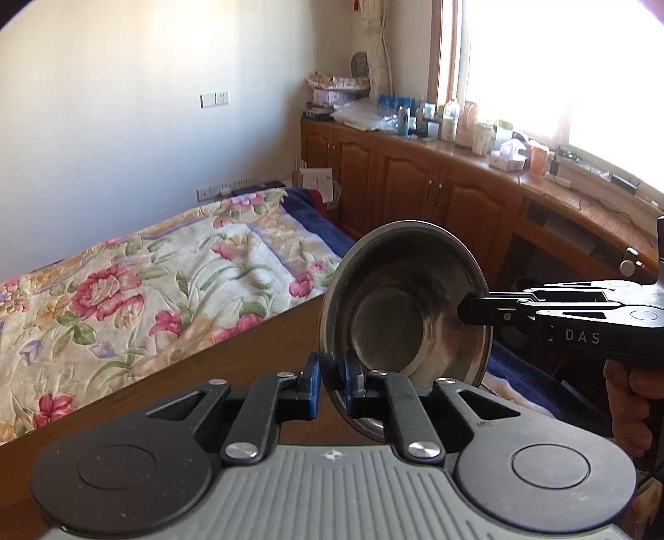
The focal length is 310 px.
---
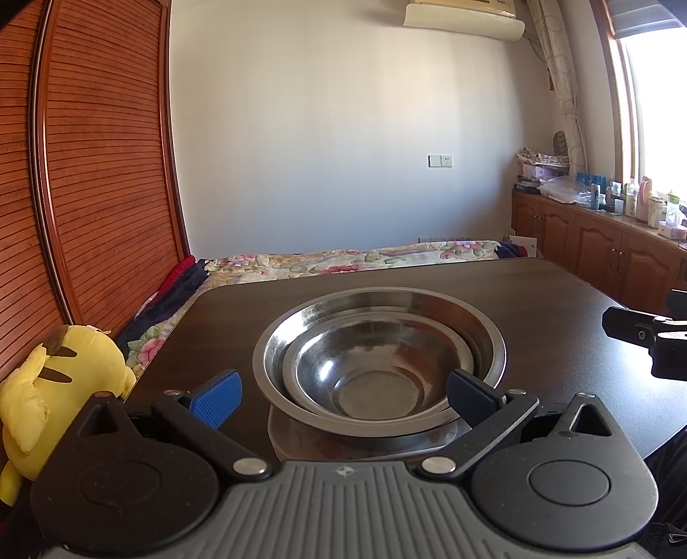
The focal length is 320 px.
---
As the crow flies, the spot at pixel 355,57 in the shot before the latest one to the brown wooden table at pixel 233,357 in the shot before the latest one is 2221 millimetres.
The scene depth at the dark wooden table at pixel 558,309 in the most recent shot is 383 millimetres.
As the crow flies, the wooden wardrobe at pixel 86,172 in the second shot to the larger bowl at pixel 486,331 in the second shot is 1031 millimetres.
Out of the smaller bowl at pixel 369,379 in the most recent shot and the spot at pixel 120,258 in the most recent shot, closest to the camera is the smaller bowl at pixel 369,379 in the most recent shot.
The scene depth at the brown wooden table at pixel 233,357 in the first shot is 291 millimetres.
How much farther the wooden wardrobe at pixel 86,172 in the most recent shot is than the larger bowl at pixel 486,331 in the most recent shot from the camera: 421 millimetres.
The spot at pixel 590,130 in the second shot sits 1423 millimetres from the camera.
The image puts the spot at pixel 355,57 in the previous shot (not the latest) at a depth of 1717 millimetres.
